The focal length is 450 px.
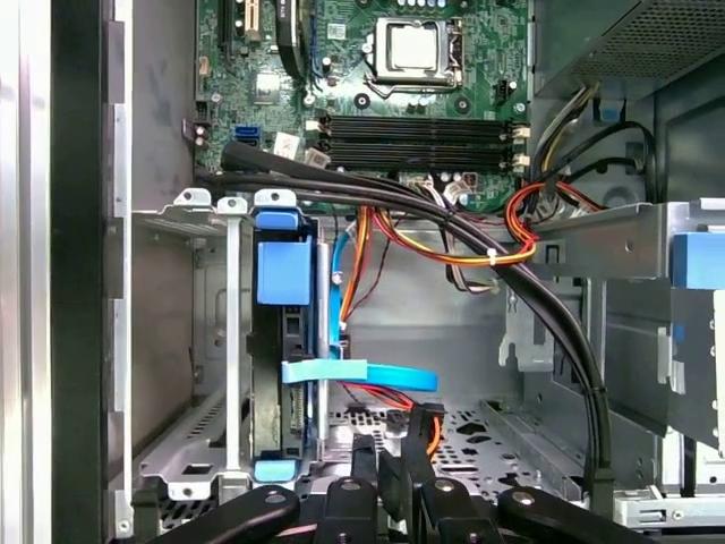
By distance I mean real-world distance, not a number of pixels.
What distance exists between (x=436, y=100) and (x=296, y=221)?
0.655 feet

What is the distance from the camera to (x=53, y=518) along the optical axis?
0.167m

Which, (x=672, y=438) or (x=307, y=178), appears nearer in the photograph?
(x=672, y=438)

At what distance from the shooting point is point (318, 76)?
32.1 centimetres

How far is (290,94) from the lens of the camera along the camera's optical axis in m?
0.325

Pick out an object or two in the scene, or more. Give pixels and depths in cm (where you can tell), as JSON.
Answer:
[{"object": "blue cable", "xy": [357, 372]}, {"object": "metal cage", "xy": [216, 341], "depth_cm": 33.8}, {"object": "disk", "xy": [284, 273], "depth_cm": 18.6}]

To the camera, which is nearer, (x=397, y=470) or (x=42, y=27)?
(x=397, y=470)

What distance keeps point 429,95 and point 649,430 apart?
0.254 metres

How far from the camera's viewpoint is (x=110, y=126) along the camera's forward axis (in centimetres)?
17.1

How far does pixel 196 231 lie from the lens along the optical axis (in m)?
0.276

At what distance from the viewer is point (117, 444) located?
6.88 inches

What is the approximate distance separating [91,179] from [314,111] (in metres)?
0.192

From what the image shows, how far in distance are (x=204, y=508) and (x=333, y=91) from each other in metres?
0.276

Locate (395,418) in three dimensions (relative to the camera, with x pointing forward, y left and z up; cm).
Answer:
(30.1, -2.2, -9.5)

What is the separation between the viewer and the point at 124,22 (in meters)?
0.173

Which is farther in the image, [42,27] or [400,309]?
[400,309]

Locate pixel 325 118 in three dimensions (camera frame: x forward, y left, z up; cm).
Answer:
(31.2, 2.6, 11.1)

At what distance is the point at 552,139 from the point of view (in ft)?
1.064
